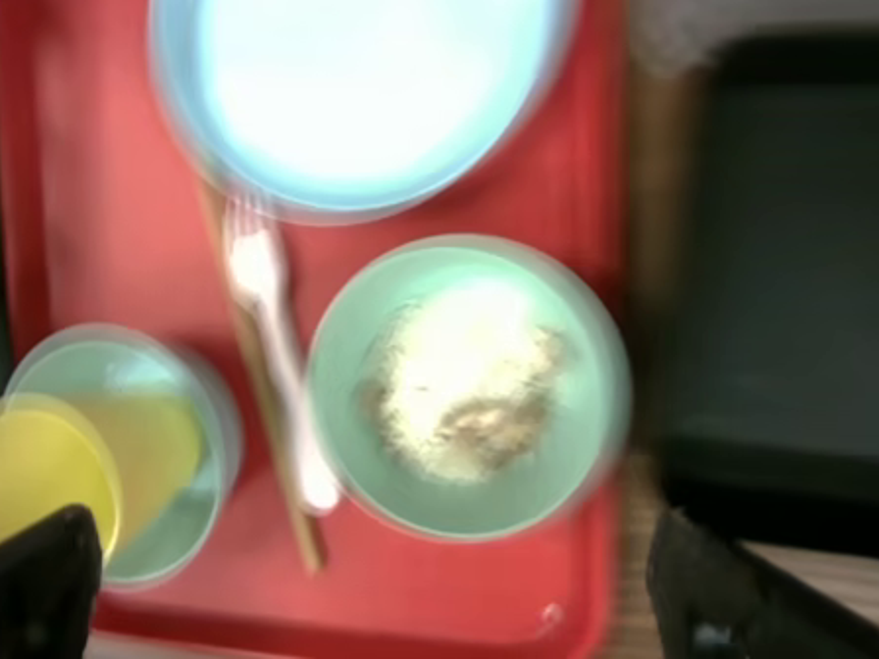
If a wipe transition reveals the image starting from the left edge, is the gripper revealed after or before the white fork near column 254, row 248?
After.
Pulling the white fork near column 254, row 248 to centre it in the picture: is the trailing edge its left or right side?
Left.
